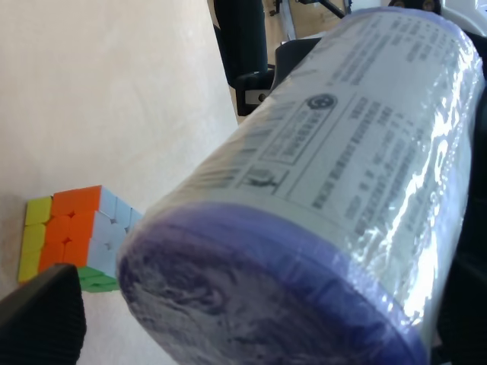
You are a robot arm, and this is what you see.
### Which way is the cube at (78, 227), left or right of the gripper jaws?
Left, as far as I can tell.

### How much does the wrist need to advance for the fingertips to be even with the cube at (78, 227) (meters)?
Approx. 0.153 meters.

